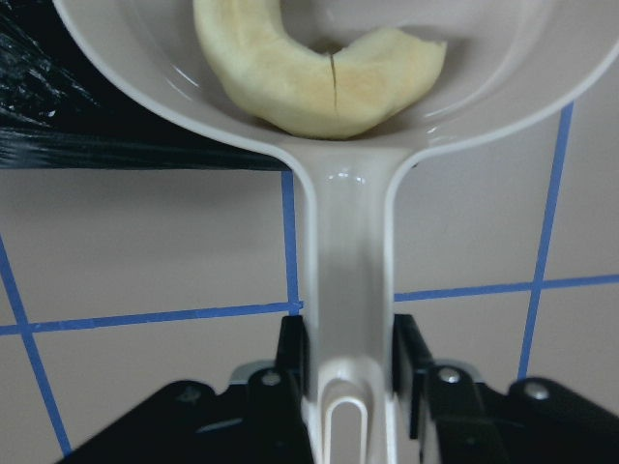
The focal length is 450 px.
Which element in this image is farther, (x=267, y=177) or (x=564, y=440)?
(x=267, y=177)

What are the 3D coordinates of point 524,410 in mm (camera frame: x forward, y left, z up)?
(102, -47, -41)

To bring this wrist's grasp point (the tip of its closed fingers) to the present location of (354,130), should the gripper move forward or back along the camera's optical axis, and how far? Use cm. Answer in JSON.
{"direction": "forward", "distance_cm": 1.9}

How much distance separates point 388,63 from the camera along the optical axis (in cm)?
17.9

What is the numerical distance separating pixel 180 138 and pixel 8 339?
0.918 ft

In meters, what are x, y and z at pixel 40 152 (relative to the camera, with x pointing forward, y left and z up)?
(0.246, 0.151, 0.043)

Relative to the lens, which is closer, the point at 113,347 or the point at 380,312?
the point at 380,312

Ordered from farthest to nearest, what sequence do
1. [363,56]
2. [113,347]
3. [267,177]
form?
[113,347] > [267,177] > [363,56]

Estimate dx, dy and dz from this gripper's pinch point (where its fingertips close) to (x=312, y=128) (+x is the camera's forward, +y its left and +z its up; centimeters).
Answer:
(1.6, 1.3, 7.8)

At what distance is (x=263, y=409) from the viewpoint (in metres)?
0.095

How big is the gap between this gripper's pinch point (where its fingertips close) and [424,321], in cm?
29.6

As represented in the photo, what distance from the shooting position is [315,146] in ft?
0.501

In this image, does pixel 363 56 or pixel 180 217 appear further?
pixel 180 217

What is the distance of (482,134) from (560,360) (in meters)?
0.421

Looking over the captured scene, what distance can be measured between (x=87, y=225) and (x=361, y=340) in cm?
29.5

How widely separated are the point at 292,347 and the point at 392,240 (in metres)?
0.049

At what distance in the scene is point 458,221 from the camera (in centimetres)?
40.1

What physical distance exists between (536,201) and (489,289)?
9.2cm

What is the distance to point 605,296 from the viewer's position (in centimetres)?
45.1

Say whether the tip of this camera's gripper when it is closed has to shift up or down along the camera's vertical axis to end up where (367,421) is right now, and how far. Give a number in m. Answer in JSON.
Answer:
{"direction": "down", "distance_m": 0.025}

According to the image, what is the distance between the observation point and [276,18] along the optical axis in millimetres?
170

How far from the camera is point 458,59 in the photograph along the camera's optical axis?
0.659ft

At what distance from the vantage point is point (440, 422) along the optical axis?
88 millimetres

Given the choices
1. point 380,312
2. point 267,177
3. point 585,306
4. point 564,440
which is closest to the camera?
point 564,440

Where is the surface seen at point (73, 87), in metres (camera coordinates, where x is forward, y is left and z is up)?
(0.253, 0.137, 0.080)

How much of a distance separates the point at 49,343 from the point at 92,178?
16.1 centimetres

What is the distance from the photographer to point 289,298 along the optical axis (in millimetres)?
409
